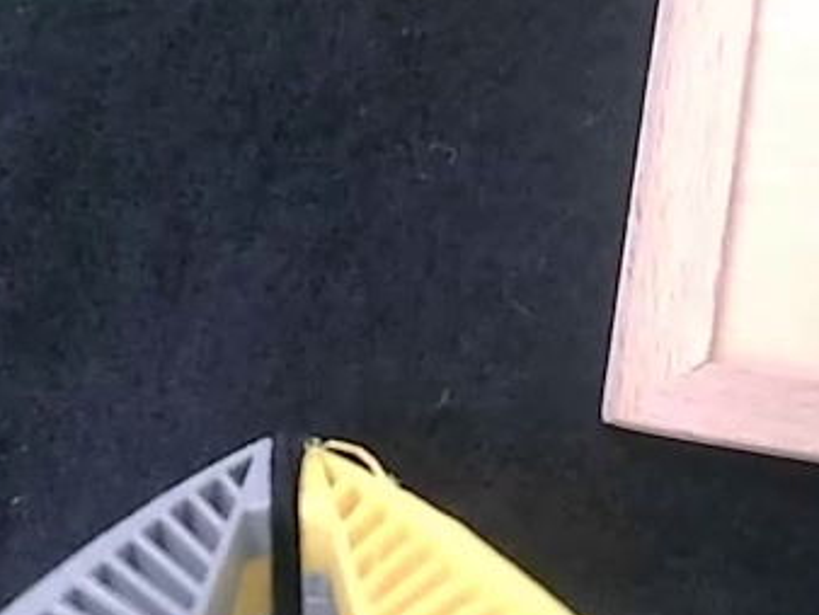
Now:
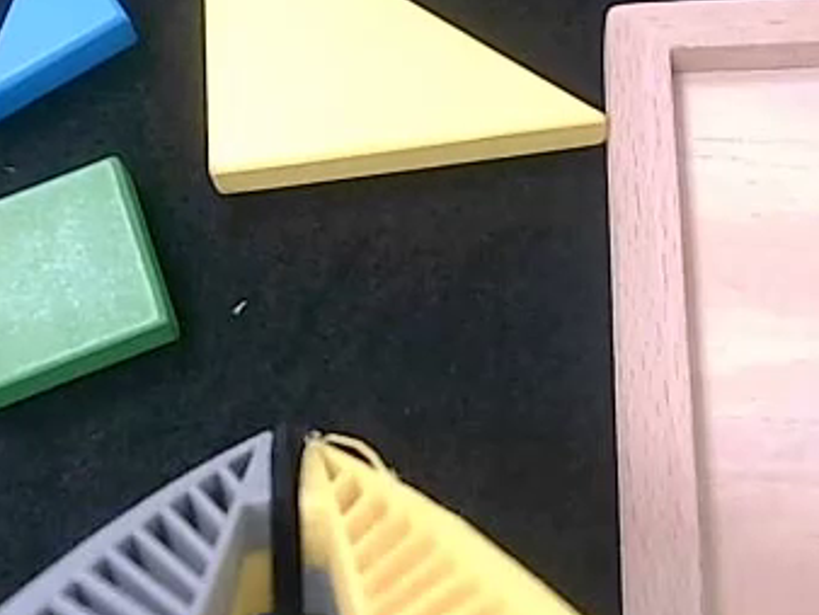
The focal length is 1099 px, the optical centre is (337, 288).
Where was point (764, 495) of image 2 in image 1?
[803, 179]
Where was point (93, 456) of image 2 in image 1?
[18, 33]
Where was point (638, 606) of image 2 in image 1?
[643, 282]
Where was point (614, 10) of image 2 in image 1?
out of view
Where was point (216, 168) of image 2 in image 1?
out of view
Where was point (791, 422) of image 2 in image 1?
out of view
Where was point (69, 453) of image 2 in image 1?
out of view
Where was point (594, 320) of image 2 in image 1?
out of view
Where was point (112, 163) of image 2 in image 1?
out of view
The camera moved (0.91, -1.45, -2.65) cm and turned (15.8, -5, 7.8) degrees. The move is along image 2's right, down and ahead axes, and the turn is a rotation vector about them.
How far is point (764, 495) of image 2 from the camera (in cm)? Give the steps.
In image 1: (803, 179)
Lens distortion: small
Without the rotation = (803, 179) rotated by (-15.8, 5, -7.8) degrees = (923, 413)
Parallax in x = 923 - 764 = 159 px
Pixels from centre = 923 - 337 = 586 px
Depth = (focal length * move right - pixels from centre * move ahead) / parallax = (1099 * 0.91 - 586 * (-2.65)) / 159 = (1000.09 - (-1552.9)) / 159 = 2552.99 / 159 = 16.1 cm
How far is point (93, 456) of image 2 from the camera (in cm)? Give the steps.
In image 1: (18, 33)
Lens distortion: small
Without the rotation = (18, 33) rotated by (-15.8, 5, -7.8) degrees = (115, 379)
Parallax in y = 379 - 456 = -77 px
Pixels from centre = 379 - 288 = 91 px
Depth = (focal length * move down - pixels from centre * move ahead) / parallax = (1099 * (-1.45) - 91 * (-2.65)) / (-77) = (-1593.55 - (-241.15)) / (-77) = -1352.4 / (-77) = 17.6 cm
